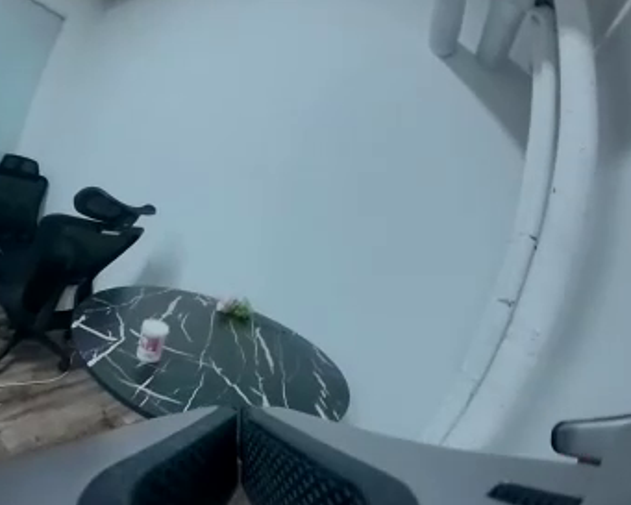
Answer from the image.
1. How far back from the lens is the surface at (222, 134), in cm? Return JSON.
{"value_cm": 132.0}
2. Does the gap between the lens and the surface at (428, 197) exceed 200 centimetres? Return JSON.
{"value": false}
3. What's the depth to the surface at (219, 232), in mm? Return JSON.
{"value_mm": 1274}
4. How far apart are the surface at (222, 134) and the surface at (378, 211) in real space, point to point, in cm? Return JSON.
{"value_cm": 85.0}
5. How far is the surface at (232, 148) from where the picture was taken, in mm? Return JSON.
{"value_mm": 1302}
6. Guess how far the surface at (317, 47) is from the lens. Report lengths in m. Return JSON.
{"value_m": 1.257}
